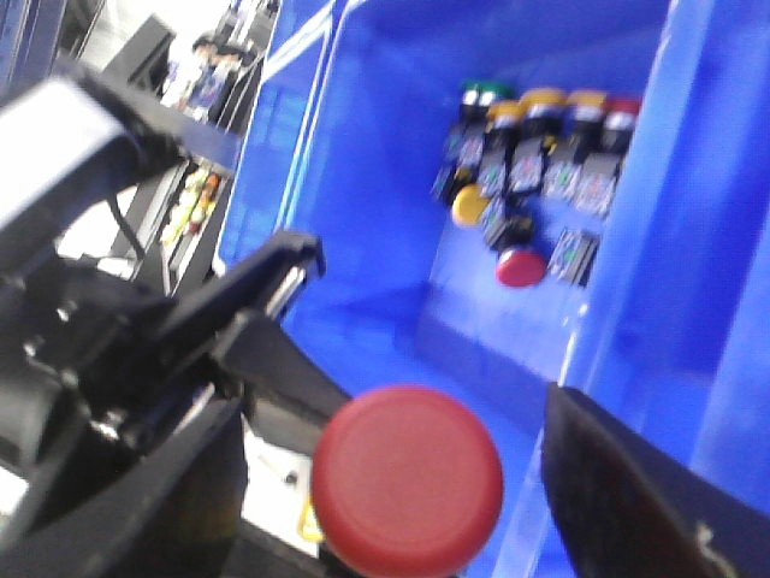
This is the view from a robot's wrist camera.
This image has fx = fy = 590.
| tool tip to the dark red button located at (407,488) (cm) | 1.5 |
